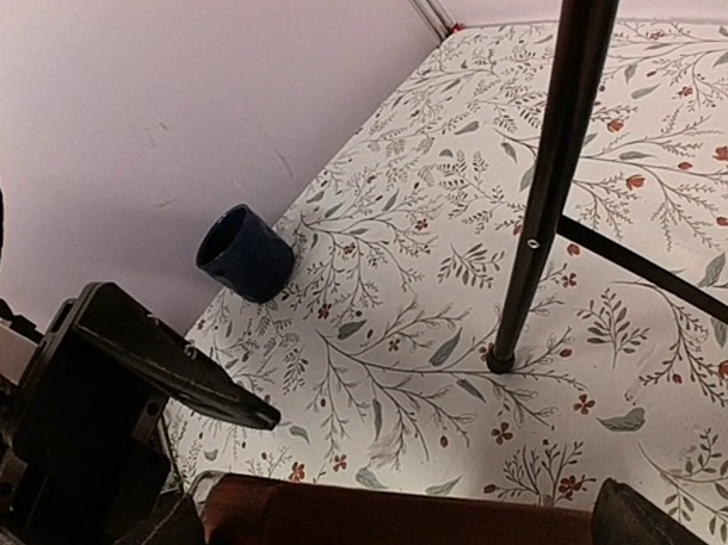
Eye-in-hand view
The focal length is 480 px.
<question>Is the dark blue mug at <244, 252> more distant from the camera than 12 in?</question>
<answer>Yep</answer>
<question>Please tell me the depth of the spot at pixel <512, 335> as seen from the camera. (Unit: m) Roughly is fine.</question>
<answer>0.25 m</answer>
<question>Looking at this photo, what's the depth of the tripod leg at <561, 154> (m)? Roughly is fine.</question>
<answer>0.13 m</answer>
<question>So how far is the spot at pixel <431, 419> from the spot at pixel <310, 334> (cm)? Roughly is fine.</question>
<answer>18 cm</answer>
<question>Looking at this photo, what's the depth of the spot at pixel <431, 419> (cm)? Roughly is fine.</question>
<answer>32 cm</answer>
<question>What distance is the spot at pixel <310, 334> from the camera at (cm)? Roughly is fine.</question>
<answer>46 cm</answer>
